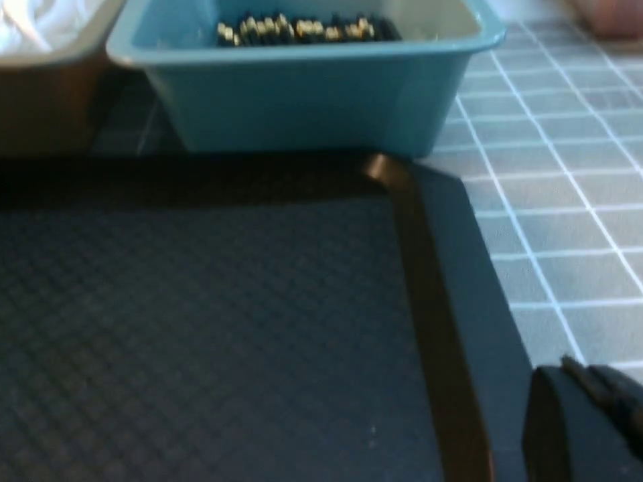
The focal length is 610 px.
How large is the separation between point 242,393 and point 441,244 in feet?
0.385

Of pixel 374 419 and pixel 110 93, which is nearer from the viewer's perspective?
pixel 374 419

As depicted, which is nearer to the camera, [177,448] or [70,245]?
[177,448]

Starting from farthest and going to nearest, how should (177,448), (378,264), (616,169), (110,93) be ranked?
(110,93)
(616,169)
(378,264)
(177,448)

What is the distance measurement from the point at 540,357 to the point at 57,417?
217 millimetres

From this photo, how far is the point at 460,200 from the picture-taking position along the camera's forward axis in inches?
12.71

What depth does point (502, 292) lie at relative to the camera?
267mm

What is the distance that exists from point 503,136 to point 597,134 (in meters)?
0.067

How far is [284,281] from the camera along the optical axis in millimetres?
323

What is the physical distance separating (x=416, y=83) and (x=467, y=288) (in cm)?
14.7

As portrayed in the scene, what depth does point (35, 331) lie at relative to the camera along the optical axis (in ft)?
1.006

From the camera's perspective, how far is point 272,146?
0.406 meters

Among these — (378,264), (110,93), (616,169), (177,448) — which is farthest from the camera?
(110,93)

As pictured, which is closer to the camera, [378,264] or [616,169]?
[378,264]

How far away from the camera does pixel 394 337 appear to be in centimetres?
28.9

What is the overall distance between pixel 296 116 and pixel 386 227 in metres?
0.092

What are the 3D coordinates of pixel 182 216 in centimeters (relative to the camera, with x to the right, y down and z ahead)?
(-8.4, -1.5, 37.3)

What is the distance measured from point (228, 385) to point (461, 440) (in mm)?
105

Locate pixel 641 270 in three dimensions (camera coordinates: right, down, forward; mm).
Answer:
(172, 16, 320)

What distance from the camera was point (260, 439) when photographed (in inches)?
9.88

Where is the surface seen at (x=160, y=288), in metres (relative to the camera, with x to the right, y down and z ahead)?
(-0.085, 0.025, 0.325)

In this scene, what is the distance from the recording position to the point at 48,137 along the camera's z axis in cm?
40.4

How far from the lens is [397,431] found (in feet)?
0.821
